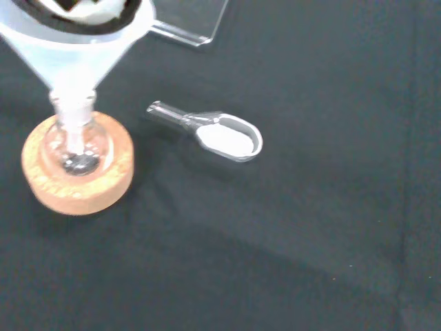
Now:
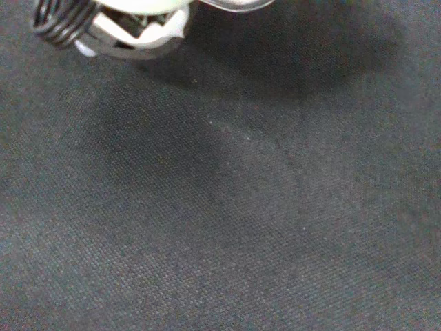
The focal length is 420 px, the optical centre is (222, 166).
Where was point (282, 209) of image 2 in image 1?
[257, 237]
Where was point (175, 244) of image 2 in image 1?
[222, 245]
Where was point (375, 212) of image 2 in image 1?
[287, 241]
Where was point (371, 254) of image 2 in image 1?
[284, 255]
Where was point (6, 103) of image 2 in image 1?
[166, 190]
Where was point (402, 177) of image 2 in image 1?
[298, 231]
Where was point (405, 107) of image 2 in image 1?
[303, 206]
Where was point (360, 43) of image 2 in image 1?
[290, 179]
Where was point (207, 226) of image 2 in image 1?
[232, 240]
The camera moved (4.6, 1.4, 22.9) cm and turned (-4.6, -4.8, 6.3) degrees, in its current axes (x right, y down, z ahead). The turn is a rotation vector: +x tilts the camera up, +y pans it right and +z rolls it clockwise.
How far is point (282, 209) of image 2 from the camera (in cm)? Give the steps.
In image 1: (257, 237)
Lens distortion: small
Corrected for the turn = (257, 237) rotated by (4.6, 4.8, -6.3) degrees = (298, 197)
Shift in x = 298 - 282 = 16 px
Pixels from centre = 298 - 222 = 76 px
Depth = (focal length * move right - pixels from centre * move ahead) / shift = (420 * 4.6 - 76 * 22.9) / 16 = (1932 - 1740.4) / 16 = 191.6 / 16 = 12.0 cm
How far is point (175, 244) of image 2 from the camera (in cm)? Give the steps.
In image 1: (222, 245)
Lens distortion: small
Corrected for the turn = (222, 245) rotated by (4.6, 4.8, -6.3) degrees = (264, 208)
Shift in x = 264 - 175 = 89 px
Pixels from centre = 264 - 222 = 42 px
Depth = (focal length * move right - pixels from centre * move ahead) / shift = (420 * 4.6 - 42 * 22.9) / 89 = (1932 - 961.8) / 89 = 970.2 / 89 = 10.9 cm
